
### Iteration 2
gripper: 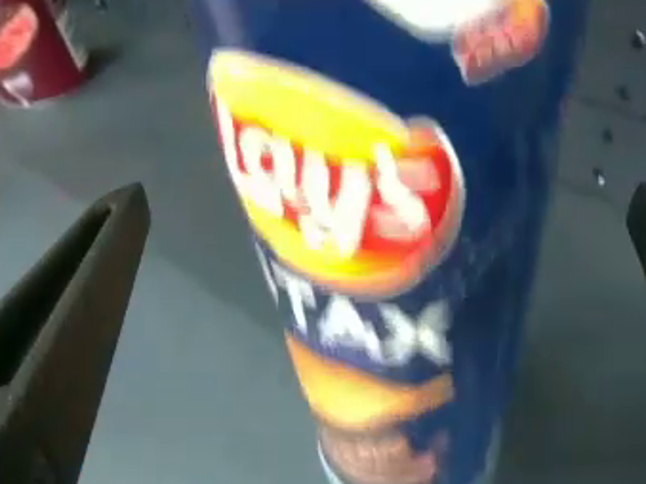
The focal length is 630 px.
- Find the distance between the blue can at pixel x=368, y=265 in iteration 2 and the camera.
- Approx. 11.3 centimeters.
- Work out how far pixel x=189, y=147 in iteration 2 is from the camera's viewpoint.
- Approx. 38.1 centimeters.

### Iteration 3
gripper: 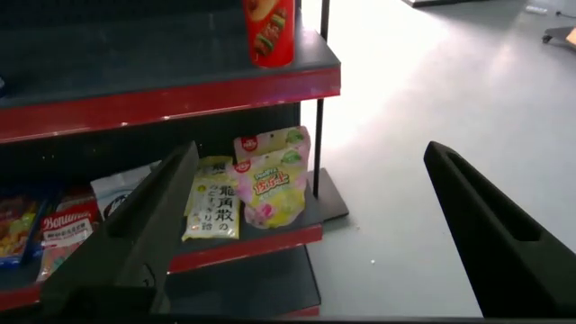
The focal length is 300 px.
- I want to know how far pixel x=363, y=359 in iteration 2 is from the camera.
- Approx. 13.9 centimeters.

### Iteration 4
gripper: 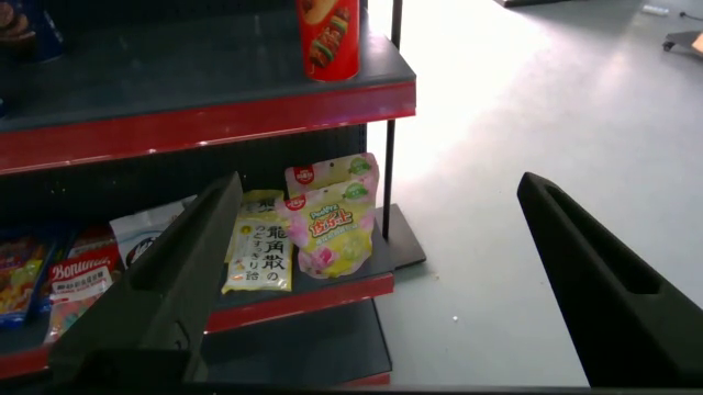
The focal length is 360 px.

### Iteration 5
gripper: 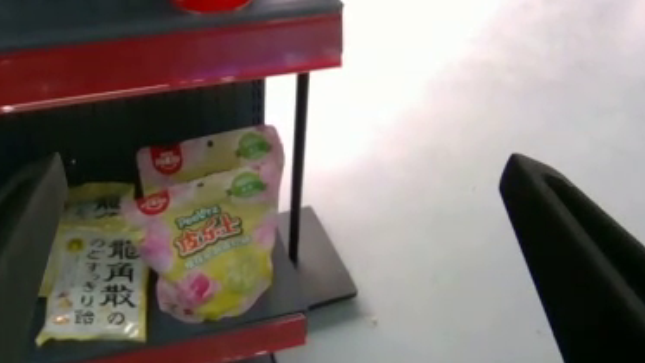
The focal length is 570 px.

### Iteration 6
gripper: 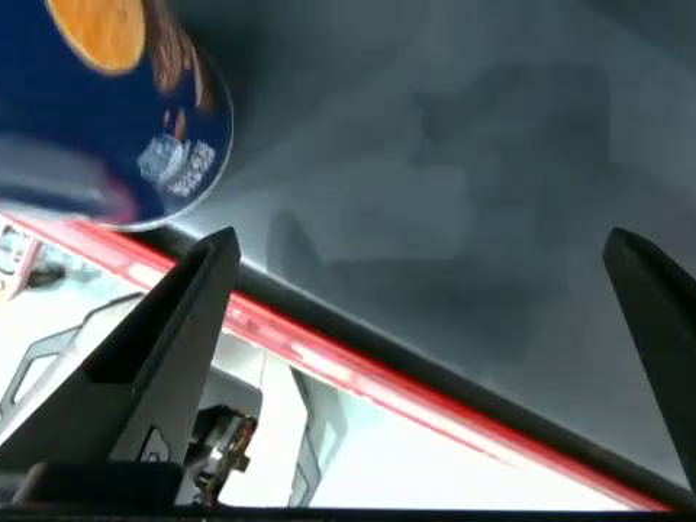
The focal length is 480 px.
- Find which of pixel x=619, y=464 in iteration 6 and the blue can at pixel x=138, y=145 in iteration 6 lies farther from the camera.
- Pixel x=619, y=464 in iteration 6.
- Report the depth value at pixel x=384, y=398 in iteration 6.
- Approx. 16.9 centimeters.
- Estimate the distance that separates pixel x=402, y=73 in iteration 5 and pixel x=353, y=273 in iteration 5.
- Approx. 87.1 centimeters.
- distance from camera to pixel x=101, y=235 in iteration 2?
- Approx. 10.7 centimeters.
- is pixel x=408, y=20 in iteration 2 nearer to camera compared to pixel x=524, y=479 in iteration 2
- Yes.
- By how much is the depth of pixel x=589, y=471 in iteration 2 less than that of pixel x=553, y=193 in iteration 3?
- 127.7 centimeters.
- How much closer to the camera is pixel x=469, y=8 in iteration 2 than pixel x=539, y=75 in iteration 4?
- 219.4 centimeters.
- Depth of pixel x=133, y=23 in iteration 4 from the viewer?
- Approx. 57.2 centimeters.
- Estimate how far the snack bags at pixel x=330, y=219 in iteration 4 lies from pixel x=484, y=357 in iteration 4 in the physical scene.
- Approx. 79.7 centimeters.
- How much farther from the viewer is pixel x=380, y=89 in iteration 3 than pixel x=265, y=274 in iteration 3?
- Approx. 97.1 centimeters.
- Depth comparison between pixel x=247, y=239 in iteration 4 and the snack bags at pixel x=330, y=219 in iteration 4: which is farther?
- Pixel x=247, y=239 in iteration 4.
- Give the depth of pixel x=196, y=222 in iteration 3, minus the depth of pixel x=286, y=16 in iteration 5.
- 28.0 centimeters.
